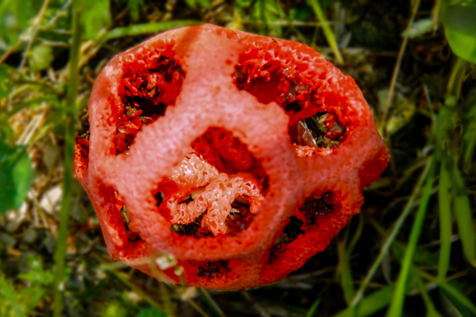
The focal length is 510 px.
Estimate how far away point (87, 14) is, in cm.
18.6
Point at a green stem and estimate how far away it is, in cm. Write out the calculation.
Pixel: (412, 245)
Edge pixels: (393, 316), (436, 153)
Apparent size = sqrt((436 - 393)^2 + (316 - 153)^2) = 169 px
Physical size: about 6.0 cm
Depth = focal length * physical size / apparent size = 510 * 6.0 / 169 = 18.1 cm
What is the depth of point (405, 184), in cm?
21.5
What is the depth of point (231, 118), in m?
0.12
